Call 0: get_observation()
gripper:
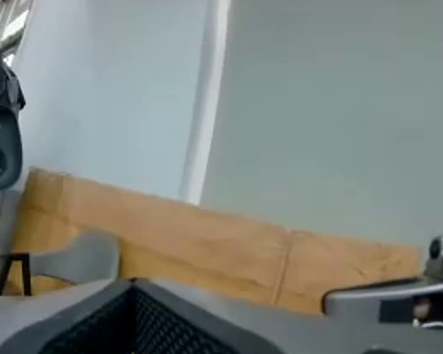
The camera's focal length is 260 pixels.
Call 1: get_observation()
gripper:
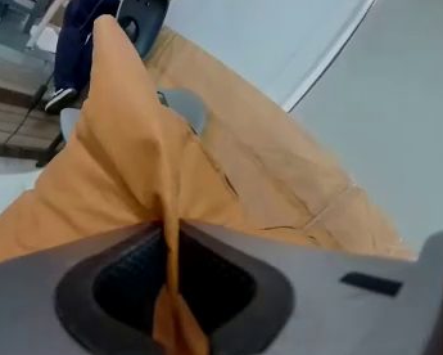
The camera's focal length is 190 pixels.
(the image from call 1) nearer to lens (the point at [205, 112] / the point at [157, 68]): The point at [205, 112]
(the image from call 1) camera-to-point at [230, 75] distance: 87.0 cm
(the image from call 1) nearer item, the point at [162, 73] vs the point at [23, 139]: The point at [23, 139]
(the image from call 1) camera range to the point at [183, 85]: 95.7 cm
